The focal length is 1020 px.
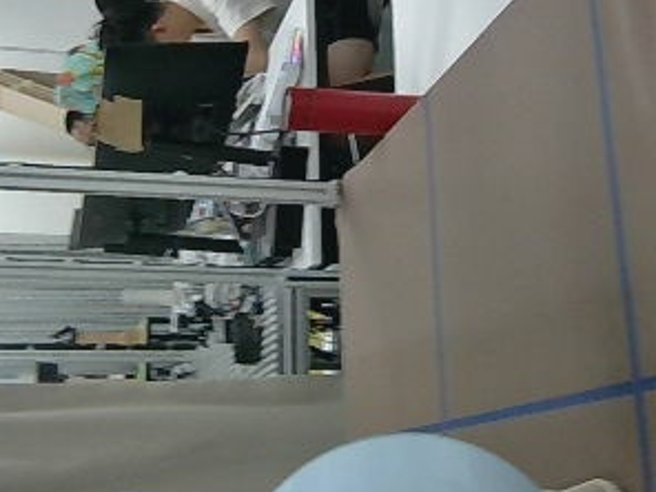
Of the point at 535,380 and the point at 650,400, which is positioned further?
the point at 535,380

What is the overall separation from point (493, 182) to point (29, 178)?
756 mm

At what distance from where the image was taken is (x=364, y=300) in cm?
148.4

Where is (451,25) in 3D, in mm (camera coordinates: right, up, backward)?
(179, 320, -1465)

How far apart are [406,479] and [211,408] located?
191.4 cm

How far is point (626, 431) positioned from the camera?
31.76 inches

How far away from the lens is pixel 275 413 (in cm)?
210.9

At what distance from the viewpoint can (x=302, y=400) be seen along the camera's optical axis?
2127 millimetres

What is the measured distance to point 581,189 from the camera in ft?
2.880

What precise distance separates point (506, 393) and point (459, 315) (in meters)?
0.139

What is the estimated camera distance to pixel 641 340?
2.584 ft

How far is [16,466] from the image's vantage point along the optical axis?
6.450 feet

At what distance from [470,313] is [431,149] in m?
0.233

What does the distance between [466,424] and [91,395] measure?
1.119m

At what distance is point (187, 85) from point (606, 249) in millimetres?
1651

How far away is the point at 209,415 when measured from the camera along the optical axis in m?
2.072

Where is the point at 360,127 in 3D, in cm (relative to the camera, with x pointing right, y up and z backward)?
(4.7, 17.4, -149.0)

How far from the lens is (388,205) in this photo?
1386 mm

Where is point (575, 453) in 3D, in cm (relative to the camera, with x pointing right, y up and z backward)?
(20.9, -17.4, -88.3)
